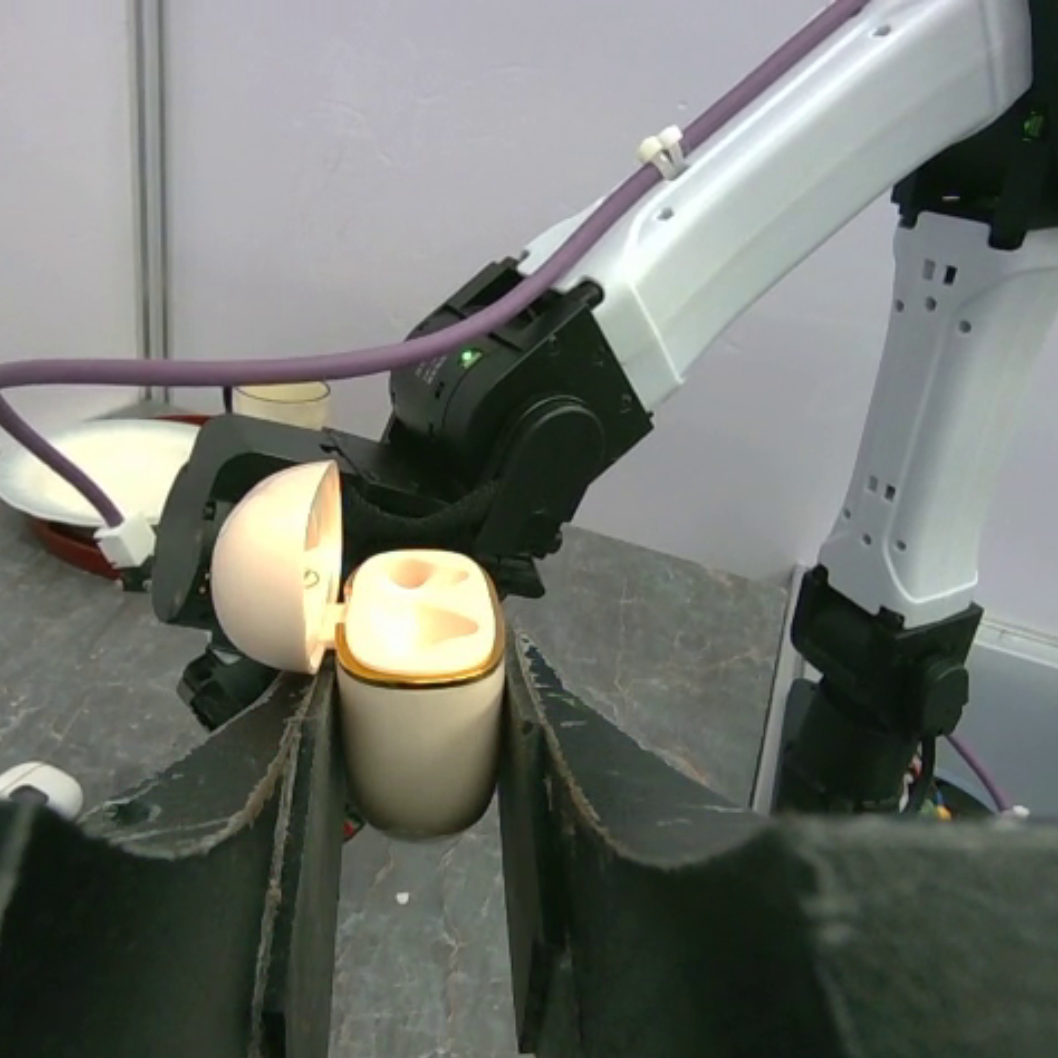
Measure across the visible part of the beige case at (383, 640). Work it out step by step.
Real size ≈ 5.2 cm
Edges: (264, 483), (492, 783)
Apparent size = √((492 - 264)² + (783 - 483)²) = 377 px
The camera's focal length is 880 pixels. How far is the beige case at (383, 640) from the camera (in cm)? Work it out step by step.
Distance from the camera = focal length · real size / apparent size = 880 · 5.2 / 377 = 12.1 cm
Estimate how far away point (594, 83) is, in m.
0.719
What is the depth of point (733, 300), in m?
0.297
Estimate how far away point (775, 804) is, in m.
0.518
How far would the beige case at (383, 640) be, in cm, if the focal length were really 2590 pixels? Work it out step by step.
Distance from the camera = focal length · real size / apparent size = 2590 · 5.2 / 377 = 35.7 cm
